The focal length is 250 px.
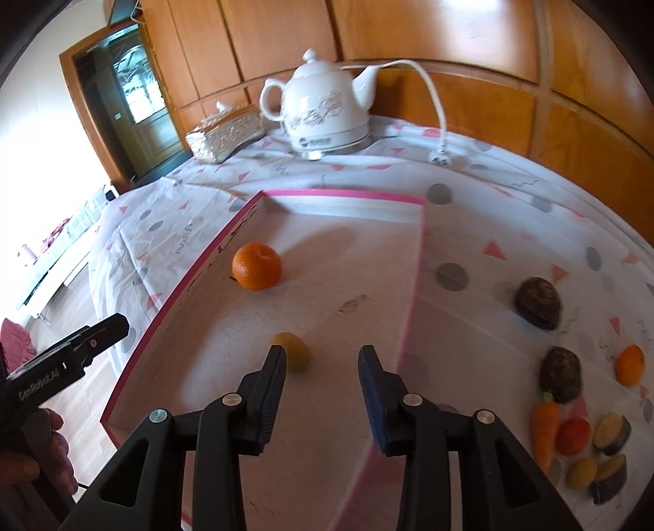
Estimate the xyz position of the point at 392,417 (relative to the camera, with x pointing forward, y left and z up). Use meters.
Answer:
(0.070, -0.022, -0.042)

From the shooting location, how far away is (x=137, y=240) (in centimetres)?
34.3

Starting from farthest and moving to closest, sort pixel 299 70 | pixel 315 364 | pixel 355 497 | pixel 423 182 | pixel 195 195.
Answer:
pixel 195 195 > pixel 299 70 > pixel 423 182 > pixel 315 364 > pixel 355 497

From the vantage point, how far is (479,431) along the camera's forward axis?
56mm

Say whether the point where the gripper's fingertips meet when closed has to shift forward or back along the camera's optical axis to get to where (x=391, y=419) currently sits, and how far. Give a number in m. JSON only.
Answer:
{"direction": "back", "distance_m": 0.060}

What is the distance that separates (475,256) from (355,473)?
0.644 feet

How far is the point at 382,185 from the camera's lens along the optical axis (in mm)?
270

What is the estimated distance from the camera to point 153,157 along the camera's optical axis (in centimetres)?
286.2

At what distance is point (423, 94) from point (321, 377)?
1.479ft

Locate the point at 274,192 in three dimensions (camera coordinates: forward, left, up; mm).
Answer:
(270, 54, 105)

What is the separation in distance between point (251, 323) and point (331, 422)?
0.319 ft

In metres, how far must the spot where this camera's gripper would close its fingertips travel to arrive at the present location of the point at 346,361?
0.04

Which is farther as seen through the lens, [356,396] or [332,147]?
[332,147]

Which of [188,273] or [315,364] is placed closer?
[315,364]

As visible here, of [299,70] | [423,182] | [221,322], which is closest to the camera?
[221,322]

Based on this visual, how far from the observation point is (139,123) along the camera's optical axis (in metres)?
2.40

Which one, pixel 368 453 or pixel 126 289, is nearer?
pixel 368 453

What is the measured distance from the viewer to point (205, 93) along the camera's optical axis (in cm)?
68.6

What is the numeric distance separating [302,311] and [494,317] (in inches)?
5.90

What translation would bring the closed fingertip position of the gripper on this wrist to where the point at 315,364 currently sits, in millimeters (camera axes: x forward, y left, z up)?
(31, 5, -16)

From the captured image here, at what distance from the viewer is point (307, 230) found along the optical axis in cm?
25.0

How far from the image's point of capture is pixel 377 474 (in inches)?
4.34

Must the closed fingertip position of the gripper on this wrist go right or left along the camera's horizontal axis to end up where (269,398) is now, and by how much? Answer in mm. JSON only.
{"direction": "left", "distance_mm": 19}

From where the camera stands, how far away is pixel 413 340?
6.30 inches

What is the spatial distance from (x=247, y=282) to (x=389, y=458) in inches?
6.24

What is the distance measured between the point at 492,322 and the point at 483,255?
2.77 inches

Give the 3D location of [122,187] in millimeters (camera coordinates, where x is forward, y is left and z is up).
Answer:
(1652, 1835, 900)
